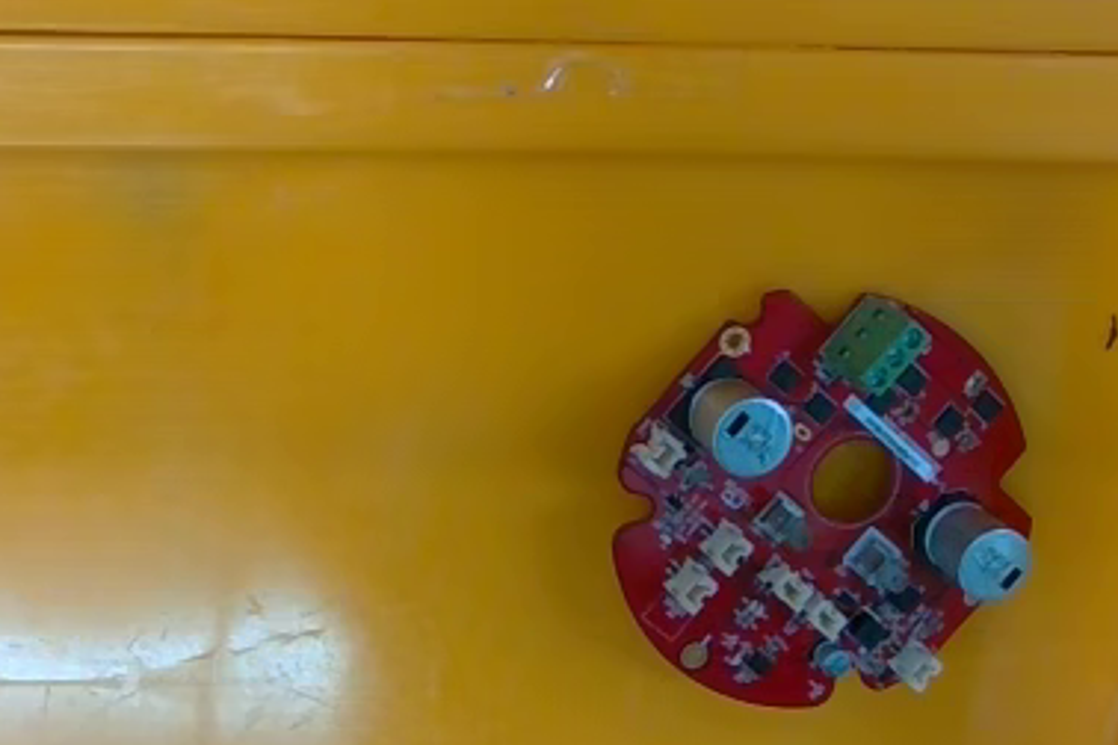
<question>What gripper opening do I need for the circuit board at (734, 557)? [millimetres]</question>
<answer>91 millimetres.</answer>
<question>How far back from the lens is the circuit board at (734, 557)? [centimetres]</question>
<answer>24.1 centimetres.</answer>
